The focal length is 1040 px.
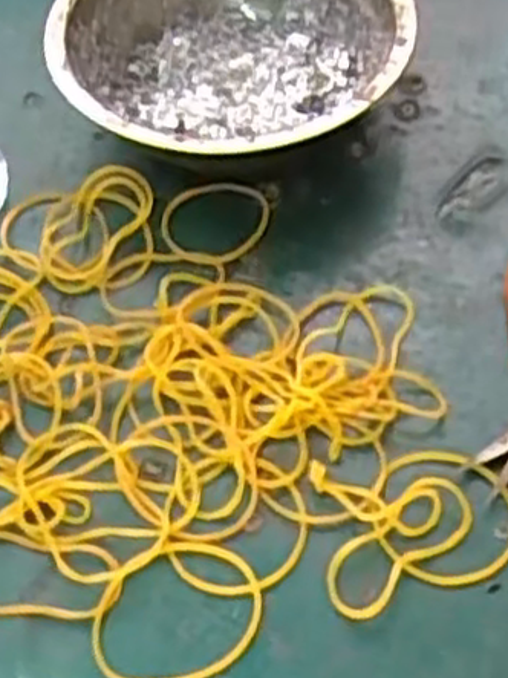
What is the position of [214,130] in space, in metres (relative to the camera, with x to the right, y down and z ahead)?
(-0.014, -0.073, 0.364)

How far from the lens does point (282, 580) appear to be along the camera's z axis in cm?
28.6

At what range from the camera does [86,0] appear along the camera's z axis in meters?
0.379

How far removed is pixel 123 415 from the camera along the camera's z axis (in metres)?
0.317

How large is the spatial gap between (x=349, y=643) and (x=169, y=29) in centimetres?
24.6

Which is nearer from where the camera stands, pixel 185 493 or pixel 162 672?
pixel 162 672

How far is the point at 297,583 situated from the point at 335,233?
127 mm

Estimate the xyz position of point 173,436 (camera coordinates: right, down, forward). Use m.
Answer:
(-0.024, 0.029, 0.311)

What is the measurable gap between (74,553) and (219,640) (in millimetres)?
48

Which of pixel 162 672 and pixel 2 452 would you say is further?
pixel 2 452

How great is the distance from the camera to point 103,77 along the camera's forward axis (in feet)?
1.259

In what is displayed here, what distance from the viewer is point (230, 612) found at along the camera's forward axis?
0.921 feet

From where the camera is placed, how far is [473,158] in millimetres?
371

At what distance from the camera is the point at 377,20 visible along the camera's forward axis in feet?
1.227

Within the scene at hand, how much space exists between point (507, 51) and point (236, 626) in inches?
9.68

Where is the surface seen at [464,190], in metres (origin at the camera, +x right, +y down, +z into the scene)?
(0.074, -0.052, 0.364)

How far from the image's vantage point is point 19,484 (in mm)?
301

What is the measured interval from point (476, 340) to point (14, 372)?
0.475 ft

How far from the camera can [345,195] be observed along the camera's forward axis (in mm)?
368

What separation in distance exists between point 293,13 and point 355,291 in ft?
0.425
